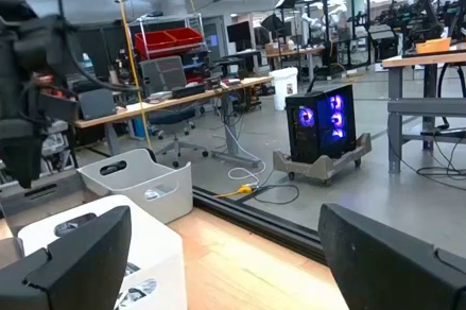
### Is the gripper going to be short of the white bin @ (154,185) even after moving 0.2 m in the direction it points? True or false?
True.

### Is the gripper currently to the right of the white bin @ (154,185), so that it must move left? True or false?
True.

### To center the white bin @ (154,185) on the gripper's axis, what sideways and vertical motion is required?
0.062 m left, 0.158 m down.

